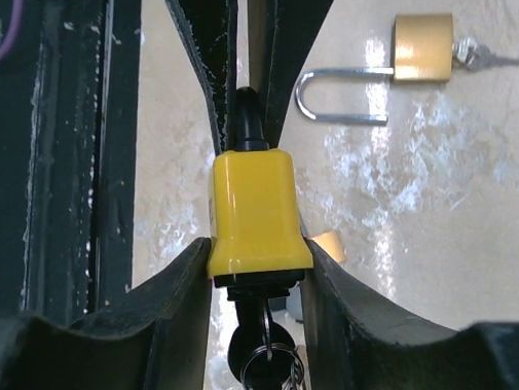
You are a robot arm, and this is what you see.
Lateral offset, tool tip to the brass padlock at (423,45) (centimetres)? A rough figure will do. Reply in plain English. About 13 centimeters right.
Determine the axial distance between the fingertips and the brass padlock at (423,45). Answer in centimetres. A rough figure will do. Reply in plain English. 22 centimeters from the fingertips.
